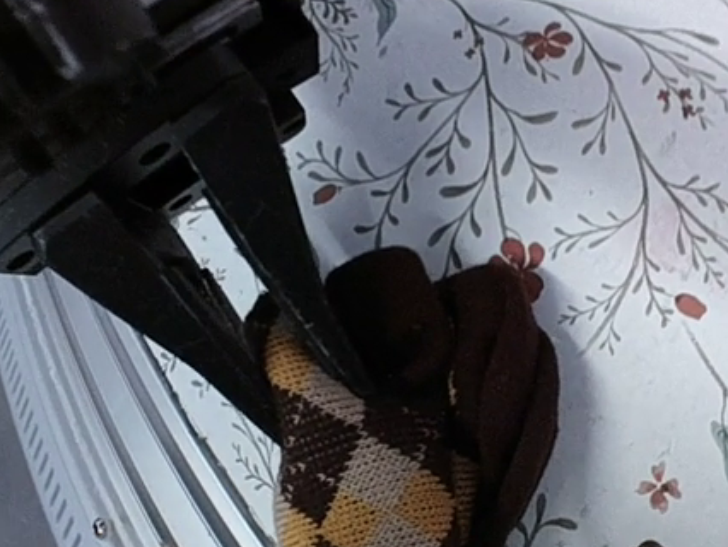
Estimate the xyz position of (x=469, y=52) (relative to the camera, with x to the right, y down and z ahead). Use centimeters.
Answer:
(3.4, -7.3, 18.2)

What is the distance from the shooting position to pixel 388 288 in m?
0.145

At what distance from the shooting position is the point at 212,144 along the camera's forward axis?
11.3 centimetres

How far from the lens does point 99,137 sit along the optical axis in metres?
0.110

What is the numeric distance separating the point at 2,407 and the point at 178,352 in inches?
11.63

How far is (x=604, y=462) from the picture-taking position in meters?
0.129

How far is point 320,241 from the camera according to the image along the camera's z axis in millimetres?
198

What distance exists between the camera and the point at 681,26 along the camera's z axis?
0.141 metres

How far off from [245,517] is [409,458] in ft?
0.320

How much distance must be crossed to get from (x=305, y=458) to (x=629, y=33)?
147 millimetres

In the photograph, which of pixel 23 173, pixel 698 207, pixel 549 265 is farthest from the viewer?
pixel 549 265

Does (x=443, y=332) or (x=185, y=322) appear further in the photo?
(x=443, y=332)

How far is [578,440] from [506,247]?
5.6 cm

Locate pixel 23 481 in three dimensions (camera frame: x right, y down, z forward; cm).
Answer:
(-20.4, 12.1, 29.1)

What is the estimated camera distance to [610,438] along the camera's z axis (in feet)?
0.425

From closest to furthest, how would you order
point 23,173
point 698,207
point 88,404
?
point 23,173 < point 698,207 < point 88,404

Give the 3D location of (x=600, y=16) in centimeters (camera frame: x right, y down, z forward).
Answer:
(7.2, -7.9, 15.7)

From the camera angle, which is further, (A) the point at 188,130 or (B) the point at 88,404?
(B) the point at 88,404

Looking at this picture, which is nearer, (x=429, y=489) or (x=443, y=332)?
(x=429, y=489)

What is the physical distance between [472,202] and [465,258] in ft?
0.056

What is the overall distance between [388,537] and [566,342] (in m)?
0.067

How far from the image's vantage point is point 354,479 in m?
0.118

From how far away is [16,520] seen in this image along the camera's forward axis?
0.291 m
